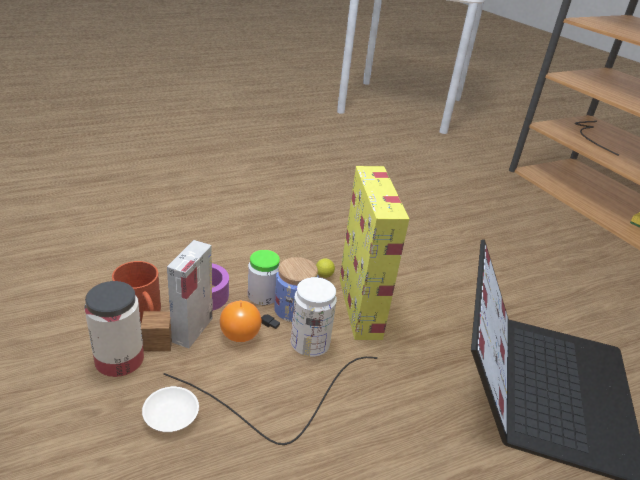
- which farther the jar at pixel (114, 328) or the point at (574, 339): The point at (574, 339).
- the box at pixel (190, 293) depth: 96 centimeters.
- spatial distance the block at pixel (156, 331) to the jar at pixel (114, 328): 11 centimeters.
